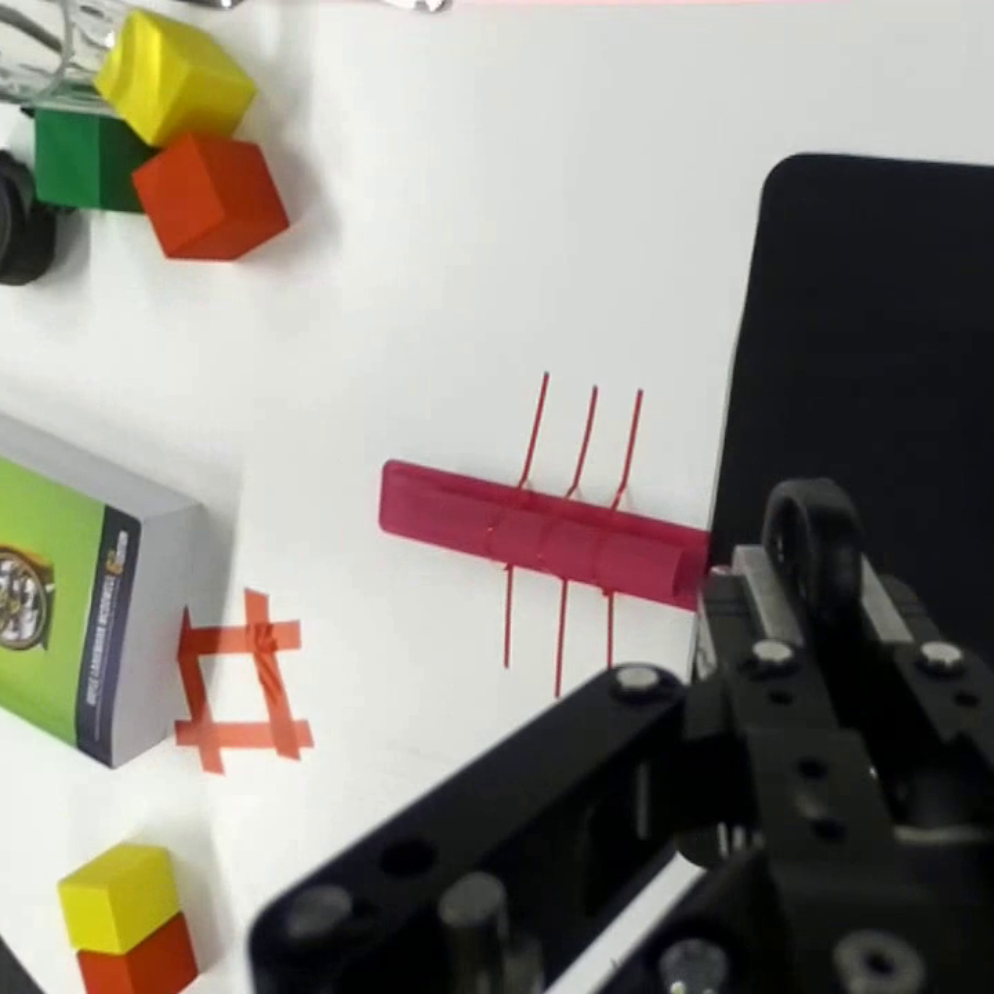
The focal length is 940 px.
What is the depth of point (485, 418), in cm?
51.2
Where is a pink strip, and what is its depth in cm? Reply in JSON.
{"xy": [533, 530], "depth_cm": 48.8}
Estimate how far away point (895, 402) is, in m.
0.435
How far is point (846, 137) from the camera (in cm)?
42.3
